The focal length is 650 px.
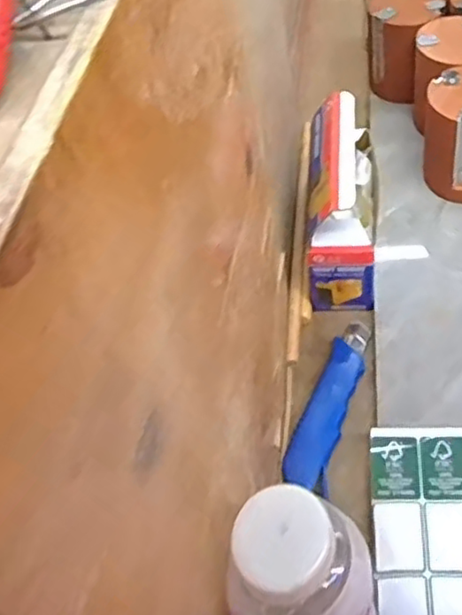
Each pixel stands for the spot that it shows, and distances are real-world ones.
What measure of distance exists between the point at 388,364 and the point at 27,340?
397mm

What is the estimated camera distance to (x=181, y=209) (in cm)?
24.5

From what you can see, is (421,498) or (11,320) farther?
(421,498)

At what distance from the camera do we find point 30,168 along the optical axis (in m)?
0.14

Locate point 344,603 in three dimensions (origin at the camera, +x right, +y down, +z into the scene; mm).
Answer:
(52, 127, 304)

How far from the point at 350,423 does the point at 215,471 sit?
0.732 feet

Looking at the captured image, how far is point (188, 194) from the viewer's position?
0.831ft

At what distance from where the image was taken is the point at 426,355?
1.639ft

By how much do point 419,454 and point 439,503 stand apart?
35 millimetres

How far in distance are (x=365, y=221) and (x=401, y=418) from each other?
0.525 ft

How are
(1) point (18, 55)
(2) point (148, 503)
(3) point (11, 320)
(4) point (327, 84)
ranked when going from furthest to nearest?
(4) point (327, 84) > (2) point (148, 503) > (1) point (18, 55) > (3) point (11, 320)

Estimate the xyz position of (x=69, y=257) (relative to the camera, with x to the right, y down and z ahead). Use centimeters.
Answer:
(-3.6, -1.3, 16.0)

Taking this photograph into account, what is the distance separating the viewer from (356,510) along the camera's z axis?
1.563 ft

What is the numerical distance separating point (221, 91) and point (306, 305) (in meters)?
0.27

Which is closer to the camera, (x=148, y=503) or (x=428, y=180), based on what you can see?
(x=148, y=503)

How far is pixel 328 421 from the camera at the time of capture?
1.606ft

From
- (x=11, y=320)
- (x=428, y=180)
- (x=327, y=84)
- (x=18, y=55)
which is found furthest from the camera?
(x=327, y=84)

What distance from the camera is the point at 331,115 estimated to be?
19.98 inches

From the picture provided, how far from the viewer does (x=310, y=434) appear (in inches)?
19.34

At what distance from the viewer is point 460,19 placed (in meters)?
0.57

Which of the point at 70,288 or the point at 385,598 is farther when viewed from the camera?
the point at 385,598

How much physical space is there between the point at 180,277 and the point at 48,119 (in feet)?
0.34

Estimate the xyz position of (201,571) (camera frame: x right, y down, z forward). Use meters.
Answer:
(-0.009, 0.100, 0.280)
